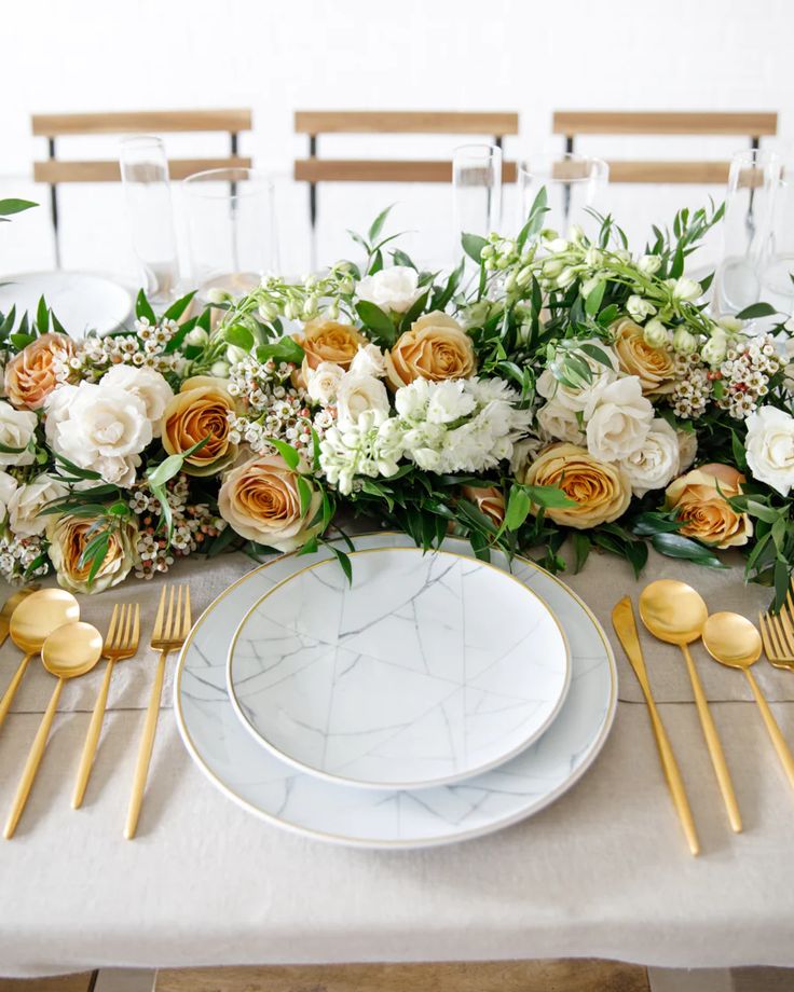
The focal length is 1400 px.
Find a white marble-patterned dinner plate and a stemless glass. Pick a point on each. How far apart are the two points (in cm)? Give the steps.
White marble-patterned dinner plate: pixel (391, 808), depth ≈ 78.9 cm
Stemless glass: pixel (151, 215), depth ≈ 123.1 cm
Offset in the image plane ≈ 47.4 cm
Depth offset = 123.1 - 78.9 = 44.2 cm
Total distance = sqrt(offset in the image plane^2 + depth offset^2) = sqrt(47.4^2 + 44.2^2) = 64.8 cm
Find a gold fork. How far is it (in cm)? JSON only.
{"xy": [163, 644], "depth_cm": 91.5}
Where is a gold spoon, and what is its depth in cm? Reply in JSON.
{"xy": [683, 629], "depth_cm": 91.8}
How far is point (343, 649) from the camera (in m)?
0.90
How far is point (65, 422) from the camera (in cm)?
94.5
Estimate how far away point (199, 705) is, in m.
0.85
